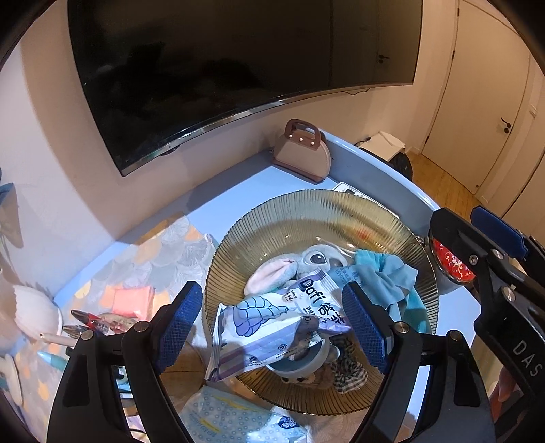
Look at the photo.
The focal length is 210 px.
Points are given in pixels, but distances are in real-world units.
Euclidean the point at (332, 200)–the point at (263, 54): 23 cm
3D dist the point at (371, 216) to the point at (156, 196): 37 cm
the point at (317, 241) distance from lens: 31 cm
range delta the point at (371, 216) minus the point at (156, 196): -5 cm
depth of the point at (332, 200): 30 cm
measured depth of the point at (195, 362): 20 cm
